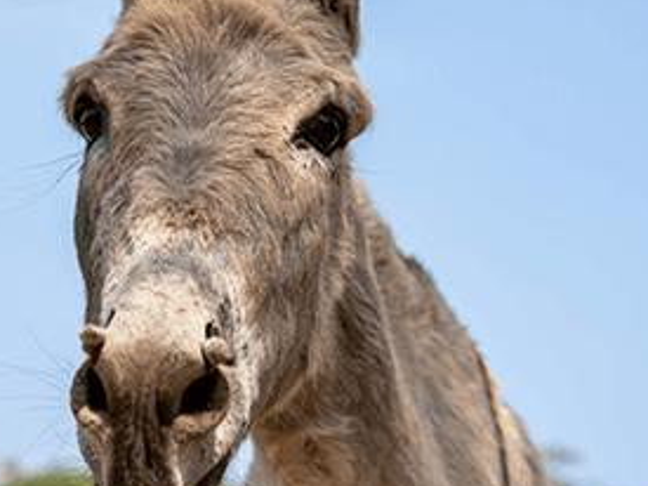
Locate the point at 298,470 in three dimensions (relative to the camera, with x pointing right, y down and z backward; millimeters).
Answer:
(-75, 639, -3267)

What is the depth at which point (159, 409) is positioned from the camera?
2147mm

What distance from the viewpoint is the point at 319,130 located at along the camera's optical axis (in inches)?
117

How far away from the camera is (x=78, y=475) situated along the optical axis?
2.80 m

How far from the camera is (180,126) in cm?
272

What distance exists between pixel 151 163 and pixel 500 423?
88.2 inches

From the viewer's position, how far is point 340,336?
3293 mm

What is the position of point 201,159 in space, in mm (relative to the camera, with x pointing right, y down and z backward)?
(-283, -193, -2635)

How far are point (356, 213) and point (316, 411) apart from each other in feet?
1.89

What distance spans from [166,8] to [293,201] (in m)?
0.67

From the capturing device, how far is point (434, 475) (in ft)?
11.6

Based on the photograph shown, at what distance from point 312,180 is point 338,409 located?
74cm

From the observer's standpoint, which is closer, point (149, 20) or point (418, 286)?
point (149, 20)

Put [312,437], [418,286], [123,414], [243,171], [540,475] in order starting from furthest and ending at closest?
[540,475] → [418,286] → [312,437] → [243,171] → [123,414]

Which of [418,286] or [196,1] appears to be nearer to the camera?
[196,1]

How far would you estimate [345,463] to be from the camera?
10.7ft

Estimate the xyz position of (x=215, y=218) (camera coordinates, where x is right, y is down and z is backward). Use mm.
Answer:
(-238, -54, -2508)

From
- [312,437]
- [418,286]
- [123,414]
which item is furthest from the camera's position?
[418,286]

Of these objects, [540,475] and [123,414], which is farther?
[540,475]

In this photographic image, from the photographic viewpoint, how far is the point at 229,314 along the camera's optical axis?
244 cm

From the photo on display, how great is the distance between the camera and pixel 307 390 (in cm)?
318

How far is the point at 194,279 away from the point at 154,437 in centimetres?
35

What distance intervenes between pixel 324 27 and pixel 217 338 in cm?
130
